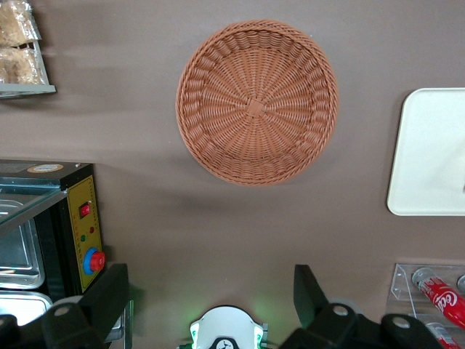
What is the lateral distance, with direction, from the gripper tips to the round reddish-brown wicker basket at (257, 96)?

right: 5.9 centimetres

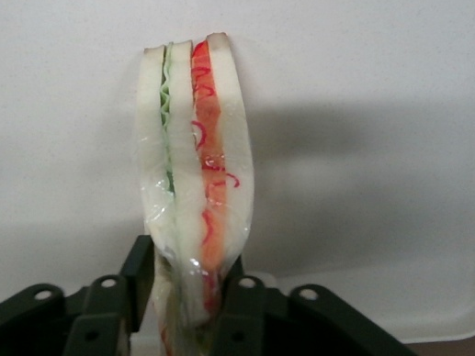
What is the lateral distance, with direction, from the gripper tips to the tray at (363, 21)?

right: 9.3 centimetres

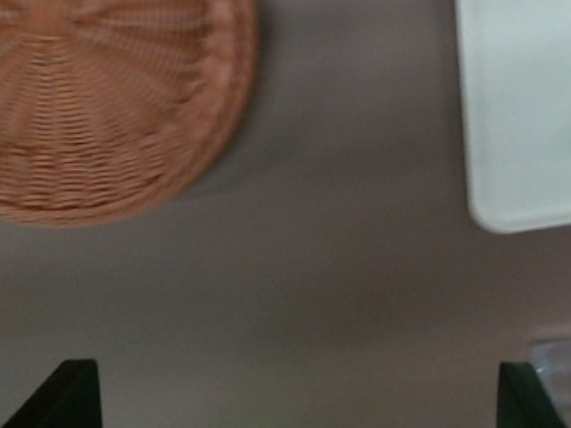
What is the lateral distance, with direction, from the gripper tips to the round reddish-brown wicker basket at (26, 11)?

left: 21.6 centimetres

